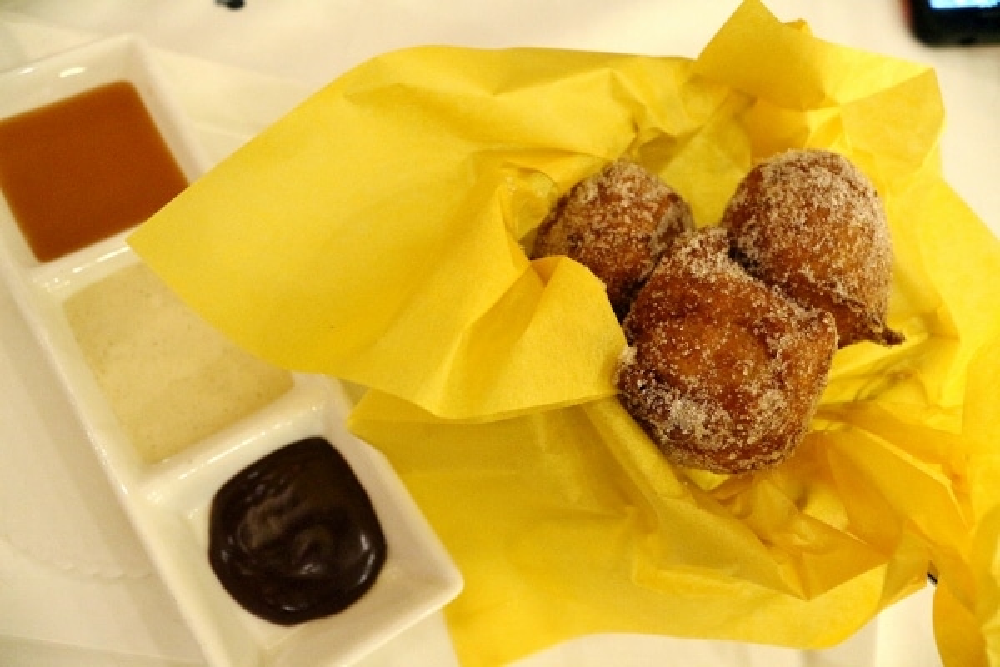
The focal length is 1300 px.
> The surface at 380,476 — depth?
approx. 0.31 metres
> Range to the chocolate sauce near 295,534?
approx. 0.32 metres
> What's the camera depth reading for the golden brown crust near 722,361?
approx. 0.28 metres
> What is the depth value of the surface at 89,244?
approx. 0.33 metres
> Range to the surface at 854,305?
approx. 0.30 metres
